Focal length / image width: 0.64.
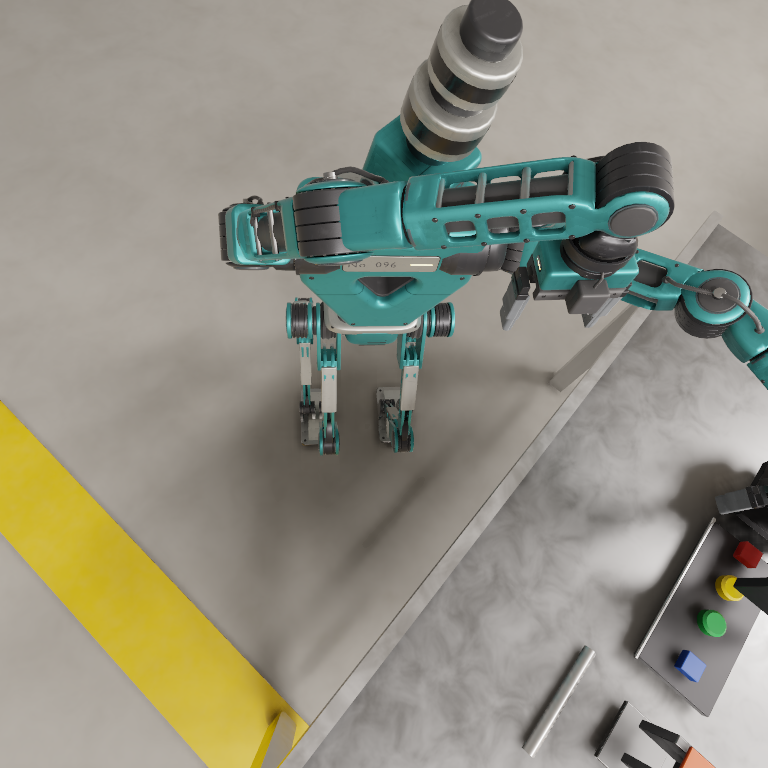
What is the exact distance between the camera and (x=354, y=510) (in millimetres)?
1725

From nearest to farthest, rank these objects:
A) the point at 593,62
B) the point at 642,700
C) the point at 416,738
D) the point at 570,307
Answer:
the point at 570,307
the point at 416,738
the point at 642,700
the point at 593,62

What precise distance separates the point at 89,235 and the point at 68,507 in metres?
1.079

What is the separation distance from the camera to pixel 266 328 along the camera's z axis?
194.6 cm

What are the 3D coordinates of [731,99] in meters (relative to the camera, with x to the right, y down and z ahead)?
(1.889, -1.547, 2.741)

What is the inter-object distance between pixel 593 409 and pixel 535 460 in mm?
174

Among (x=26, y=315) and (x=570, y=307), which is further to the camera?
(x=26, y=315)

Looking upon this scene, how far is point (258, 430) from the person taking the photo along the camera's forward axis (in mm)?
1794

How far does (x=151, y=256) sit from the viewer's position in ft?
6.599

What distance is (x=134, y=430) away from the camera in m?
1.749

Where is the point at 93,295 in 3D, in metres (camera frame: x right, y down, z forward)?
(-1.108, -0.338, 1.923)

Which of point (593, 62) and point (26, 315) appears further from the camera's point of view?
point (593, 62)

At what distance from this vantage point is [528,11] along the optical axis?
284.4 cm

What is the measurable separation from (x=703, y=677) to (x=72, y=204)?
8.175ft

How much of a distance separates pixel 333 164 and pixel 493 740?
2.197m

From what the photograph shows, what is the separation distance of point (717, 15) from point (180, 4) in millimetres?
3079

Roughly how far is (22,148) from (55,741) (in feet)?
7.274

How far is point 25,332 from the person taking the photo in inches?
72.45

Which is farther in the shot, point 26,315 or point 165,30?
point 165,30

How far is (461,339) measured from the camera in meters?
2.016

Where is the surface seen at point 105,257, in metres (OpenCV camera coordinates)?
(-1.099, -0.499, 1.988)

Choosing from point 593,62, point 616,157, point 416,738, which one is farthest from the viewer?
point 593,62

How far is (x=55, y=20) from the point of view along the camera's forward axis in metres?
2.440
